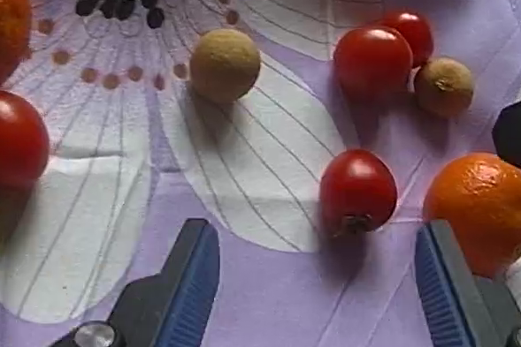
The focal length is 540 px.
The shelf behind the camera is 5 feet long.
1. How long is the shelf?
5 feet
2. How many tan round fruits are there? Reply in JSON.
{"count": 2}
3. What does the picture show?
Red tomatoes, orange citrus fruits and small tan round fruits lie on a purple and white floral cloth, with two gripper fingers in front.
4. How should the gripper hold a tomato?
Gently, to avoid crushing it.
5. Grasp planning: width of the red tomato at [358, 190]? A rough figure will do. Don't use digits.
Three centimetres
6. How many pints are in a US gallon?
8 pints
